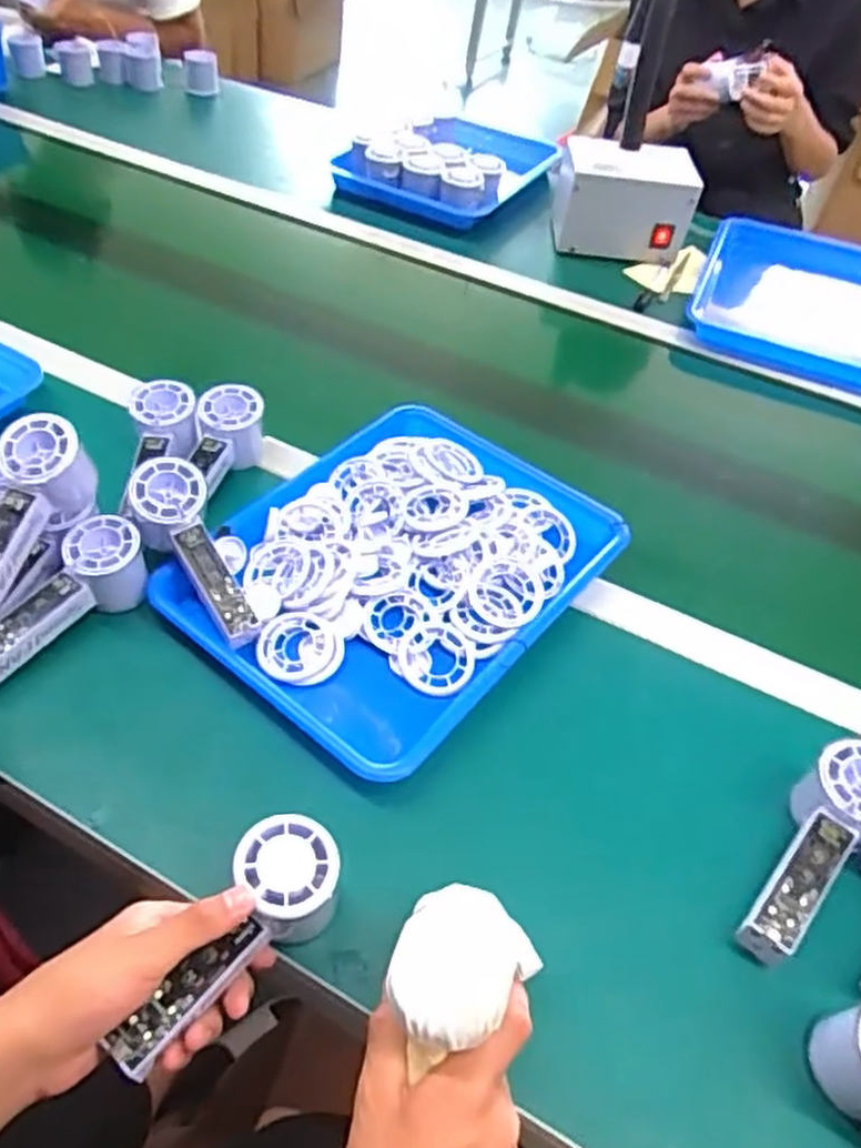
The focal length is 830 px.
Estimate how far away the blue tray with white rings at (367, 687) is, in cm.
68.1
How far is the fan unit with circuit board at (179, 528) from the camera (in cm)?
63.4
